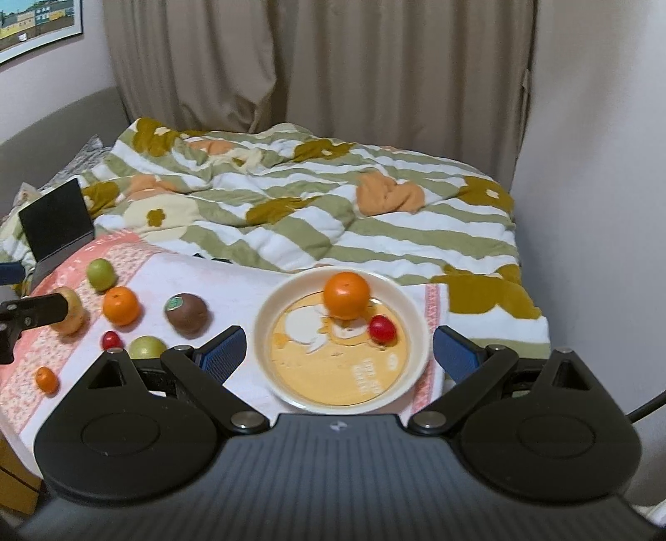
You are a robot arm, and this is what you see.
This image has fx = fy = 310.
> How far away from the viewer does the spot at (86, 192) sit?
(a) 18 inches
(b) 35 inches
(c) 13 inches
(d) 25 inches
(b) 35 inches
> Range to the spot at (142, 73)?
(a) 49 inches
(b) 27 inches
(a) 49 inches
> Need depth of the spot at (536, 57) from the camera.
(a) 33 inches
(b) 48 inches
(a) 33 inches
> From the camera, how far is the spot at (216, 157)?
(a) 43 inches
(b) 14 inches
(c) 25 inches
(a) 43 inches
> Which is nearer to us in this shot, the spot at (555, 377) or the spot at (322, 145)?
(a) the spot at (555, 377)
(b) the spot at (322, 145)
(a) the spot at (555, 377)
> What is the direct line distance between the spot at (216, 157) and the spot at (142, 73)?
(a) 22 inches
(b) 14 inches
(c) 55 inches
(d) 35 inches
(d) 35 inches
> Estimate, in the real 3D scene, the distance from the spot at (536, 57) to the spot at (555, 377).
(a) 52 inches
(b) 104 inches
(c) 207 inches
(a) 52 inches
> Distance of the spot at (127, 48) from the lens?
(a) 75 inches
(b) 45 inches
(b) 45 inches
